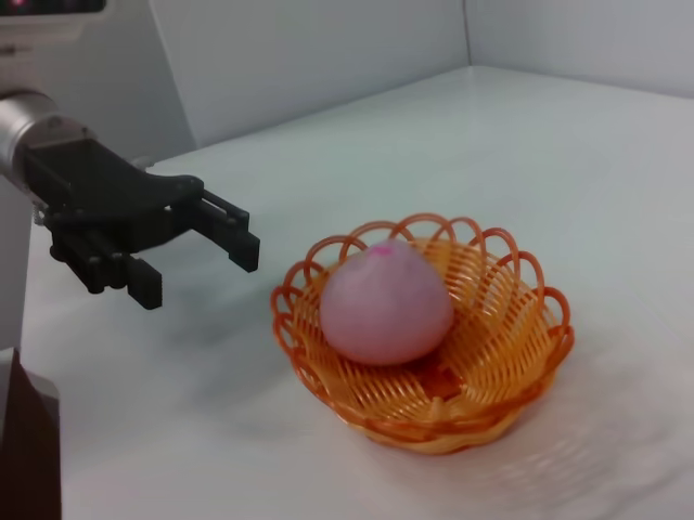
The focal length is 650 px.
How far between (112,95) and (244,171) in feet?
1.09

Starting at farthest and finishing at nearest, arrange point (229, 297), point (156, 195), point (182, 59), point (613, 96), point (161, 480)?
point (182, 59) → point (613, 96) → point (229, 297) → point (156, 195) → point (161, 480)

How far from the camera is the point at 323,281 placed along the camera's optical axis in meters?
0.37

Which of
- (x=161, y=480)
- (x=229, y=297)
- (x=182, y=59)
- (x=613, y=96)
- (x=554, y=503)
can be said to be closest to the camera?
(x=554, y=503)

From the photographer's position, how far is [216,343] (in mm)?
389

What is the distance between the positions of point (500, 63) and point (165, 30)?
16.24 inches

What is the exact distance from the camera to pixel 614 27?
64.6cm

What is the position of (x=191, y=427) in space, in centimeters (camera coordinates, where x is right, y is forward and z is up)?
(-7.9, 32.2, -8.1)

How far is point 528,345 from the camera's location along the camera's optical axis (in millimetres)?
299

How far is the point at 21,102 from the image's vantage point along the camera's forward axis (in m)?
0.41

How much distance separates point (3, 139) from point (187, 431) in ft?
0.70

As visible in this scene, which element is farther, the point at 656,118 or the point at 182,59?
the point at 182,59

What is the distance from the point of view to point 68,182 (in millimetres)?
360

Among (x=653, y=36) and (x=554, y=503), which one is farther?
(x=653, y=36)

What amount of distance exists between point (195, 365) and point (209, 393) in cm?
3.2

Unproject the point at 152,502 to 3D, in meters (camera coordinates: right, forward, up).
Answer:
(-0.086, 0.282, -0.103)

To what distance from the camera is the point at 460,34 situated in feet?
2.99

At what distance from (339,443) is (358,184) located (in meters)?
0.33

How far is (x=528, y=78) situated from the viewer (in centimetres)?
78.4

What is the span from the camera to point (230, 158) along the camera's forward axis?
0.75m

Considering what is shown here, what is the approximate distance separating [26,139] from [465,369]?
0.945 ft

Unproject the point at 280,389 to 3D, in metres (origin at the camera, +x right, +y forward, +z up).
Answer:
(-0.038, 0.334, -0.065)
